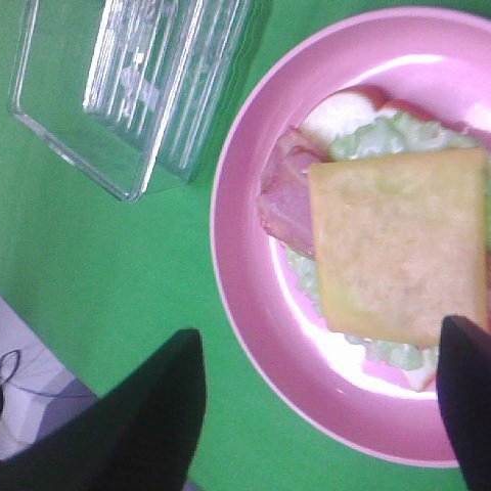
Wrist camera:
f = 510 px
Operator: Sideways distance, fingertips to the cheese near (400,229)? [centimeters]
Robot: right by 4.3 cm
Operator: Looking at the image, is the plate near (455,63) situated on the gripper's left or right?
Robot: right
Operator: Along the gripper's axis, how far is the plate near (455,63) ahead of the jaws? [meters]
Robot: 0.138 m
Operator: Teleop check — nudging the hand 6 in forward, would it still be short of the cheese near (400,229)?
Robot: no
